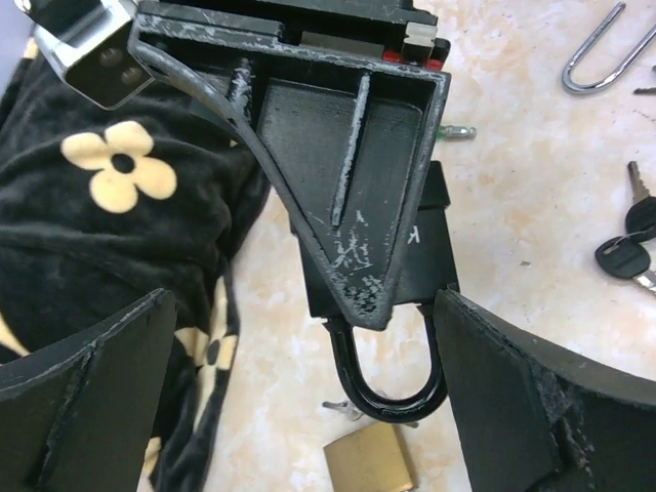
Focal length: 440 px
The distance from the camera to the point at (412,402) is 155mm.
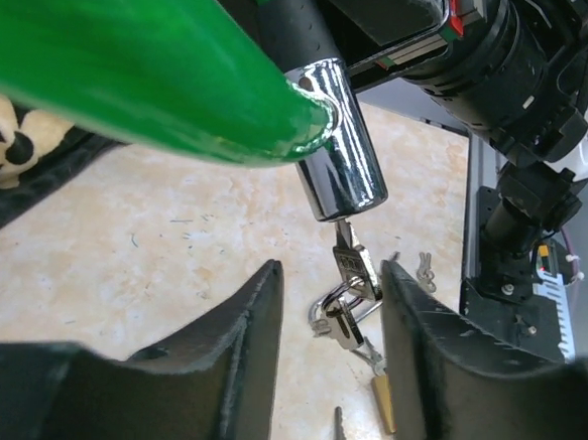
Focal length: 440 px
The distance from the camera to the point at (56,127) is 480mm.
